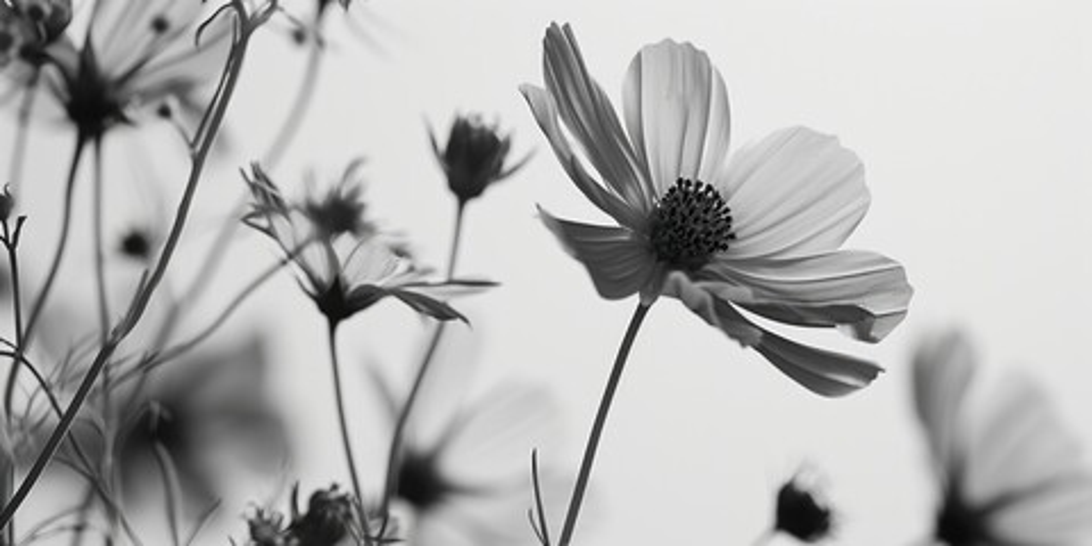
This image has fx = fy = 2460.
| the out-of-focus bud located at column 474, row 158 depth estimate | 44.7 centimetres |
| camera range to the flower center disc located at column 690, row 224 | 43.4 centimetres |
| viewer distance to the white flower petal located at column 776, row 346 | 40.5 centimetres |
| Euclidean the flower center disc located at column 690, row 224–the out-of-focus bud located at column 474, row 158 | 4.2 centimetres |
| range the thin stem located at column 417, row 385 to the white flower petal located at column 776, row 346 | 6.3 centimetres |
| depth of the thin stem located at column 417, row 385 | 42.2 centimetres |
| true distance the spot at pixel column 890, row 294 to the spot at pixel column 665, row 192 | 5.5 centimetres |
